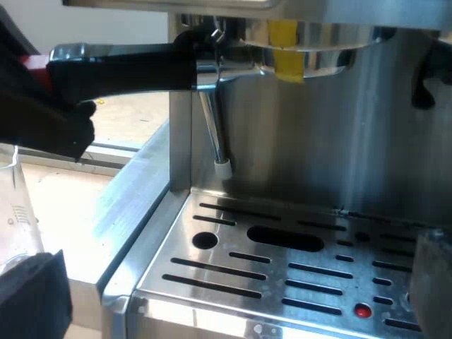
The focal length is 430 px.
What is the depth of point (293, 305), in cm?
26.7
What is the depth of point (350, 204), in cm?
33.9
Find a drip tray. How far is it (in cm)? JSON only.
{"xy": [289, 268], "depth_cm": 29.2}
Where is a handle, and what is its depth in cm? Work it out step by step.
Pixel: (85, 70)
Edges: (50, 76), (195, 63)
Apparent size = sqrt((195 - 50)^2 + (76 - 63)^2) = 146 px
Actual size ≈ 7.2 cm
Distance from the camera = focal length * actual size / apparent size = 430 * 7.2 / 146 = 21.2 cm
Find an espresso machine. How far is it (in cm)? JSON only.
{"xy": [309, 127], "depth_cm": 31.6}
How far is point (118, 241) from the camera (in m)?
0.321
